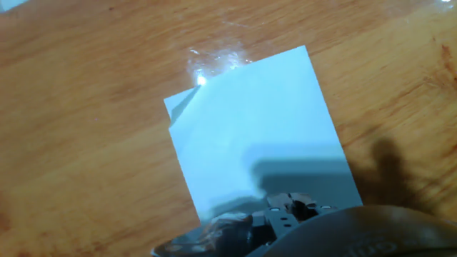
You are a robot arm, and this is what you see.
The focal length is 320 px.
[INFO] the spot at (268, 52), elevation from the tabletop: 0.0 centimeters.
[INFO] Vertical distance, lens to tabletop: 31.4 centimeters.
